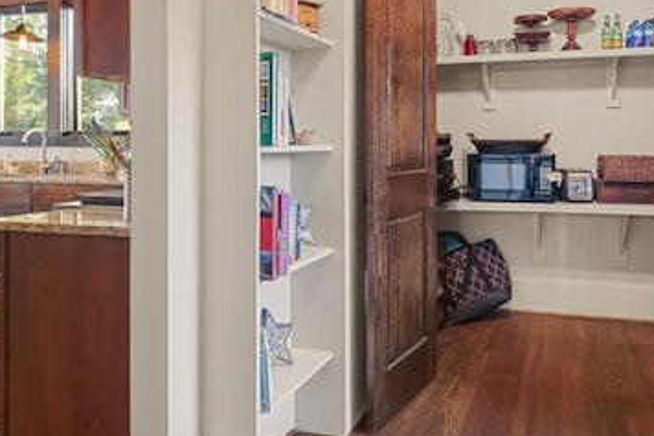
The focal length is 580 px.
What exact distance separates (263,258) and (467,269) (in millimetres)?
2055

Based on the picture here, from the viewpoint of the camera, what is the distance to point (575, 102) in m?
3.44

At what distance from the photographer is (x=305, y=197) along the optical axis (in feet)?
7.32

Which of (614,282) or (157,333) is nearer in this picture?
(157,333)

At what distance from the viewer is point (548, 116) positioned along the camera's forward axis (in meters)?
3.52

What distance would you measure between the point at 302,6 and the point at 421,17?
25.6 inches

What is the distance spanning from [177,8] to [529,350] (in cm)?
243

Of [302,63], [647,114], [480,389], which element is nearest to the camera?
[302,63]

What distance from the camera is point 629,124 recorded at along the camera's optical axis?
3.32m

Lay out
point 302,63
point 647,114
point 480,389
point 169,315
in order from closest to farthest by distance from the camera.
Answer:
point 169,315 → point 302,63 → point 480,389 → point 647,114

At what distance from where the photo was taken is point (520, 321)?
11.6ft

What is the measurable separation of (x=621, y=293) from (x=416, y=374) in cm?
173

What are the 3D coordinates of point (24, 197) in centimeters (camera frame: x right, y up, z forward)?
(-220, 17, 468)

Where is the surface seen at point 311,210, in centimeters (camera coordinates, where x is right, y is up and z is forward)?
(-5, 3, 222)

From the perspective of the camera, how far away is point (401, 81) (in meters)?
2.30

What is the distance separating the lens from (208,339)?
175 centimetres

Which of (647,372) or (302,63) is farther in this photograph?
(647,372)

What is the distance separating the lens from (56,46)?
5.06 metres

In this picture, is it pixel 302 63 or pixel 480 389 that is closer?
pixel 302 63

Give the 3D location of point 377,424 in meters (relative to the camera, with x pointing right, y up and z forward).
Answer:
(0.20, -0.77, 2.26)

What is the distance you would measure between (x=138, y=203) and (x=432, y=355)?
5.27 feet

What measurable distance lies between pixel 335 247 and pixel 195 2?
38.9 inches

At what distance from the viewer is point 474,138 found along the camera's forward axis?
343cm
